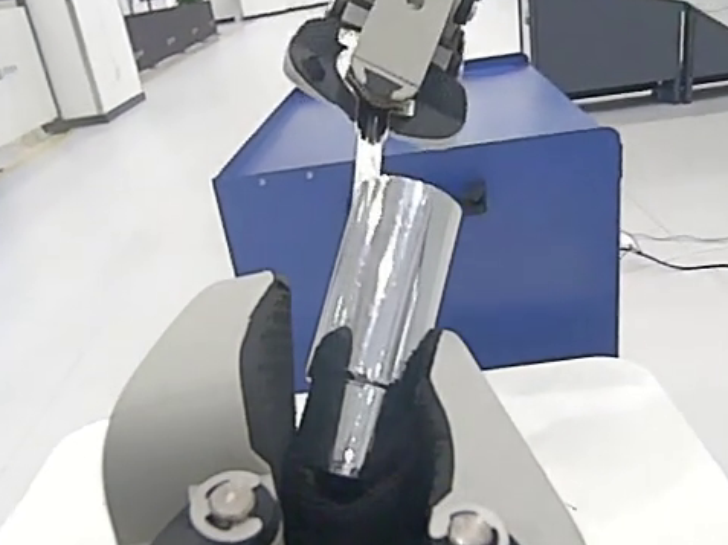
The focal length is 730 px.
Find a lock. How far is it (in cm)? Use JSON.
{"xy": [383, 299], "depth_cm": 12.5}
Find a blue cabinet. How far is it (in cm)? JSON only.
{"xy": [524, 223], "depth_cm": 72.9}
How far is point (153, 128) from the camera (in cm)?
580.6
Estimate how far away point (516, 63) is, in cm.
122.0
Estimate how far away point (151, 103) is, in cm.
686.2
